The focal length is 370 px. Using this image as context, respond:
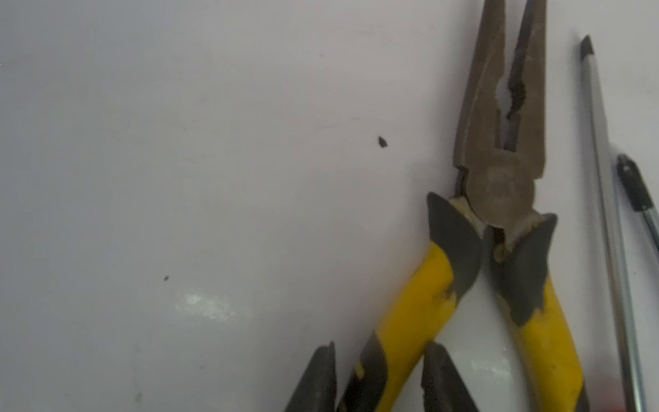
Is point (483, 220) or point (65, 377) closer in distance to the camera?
point (483, 220)

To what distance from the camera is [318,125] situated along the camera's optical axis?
0.350ft

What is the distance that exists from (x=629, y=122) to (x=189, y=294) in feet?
0.45

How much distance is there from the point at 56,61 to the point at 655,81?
17.6cm

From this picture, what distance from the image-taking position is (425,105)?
104mm

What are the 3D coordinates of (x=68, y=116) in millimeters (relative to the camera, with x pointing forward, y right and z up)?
(111, -70, 24)

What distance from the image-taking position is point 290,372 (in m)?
0.11

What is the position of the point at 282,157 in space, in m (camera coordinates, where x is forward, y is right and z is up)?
(0.108, -0.013, 0.013)

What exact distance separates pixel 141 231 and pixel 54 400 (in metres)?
0.04

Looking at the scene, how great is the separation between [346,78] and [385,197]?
0.03 m

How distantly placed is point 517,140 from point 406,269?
45mm

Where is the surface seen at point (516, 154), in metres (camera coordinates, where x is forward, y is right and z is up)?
(0.092, 0.050, 0.013)

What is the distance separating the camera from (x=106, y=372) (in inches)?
4.43

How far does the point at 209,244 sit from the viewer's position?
11.0 cm

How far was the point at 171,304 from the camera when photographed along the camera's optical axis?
0.11 metres

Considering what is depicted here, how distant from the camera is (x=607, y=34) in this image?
0.10 meters

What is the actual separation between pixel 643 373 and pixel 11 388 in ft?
0.56

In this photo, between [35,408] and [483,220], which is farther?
[35,408]

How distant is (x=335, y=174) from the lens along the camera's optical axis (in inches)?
4.20

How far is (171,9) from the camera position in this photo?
0.11 meters
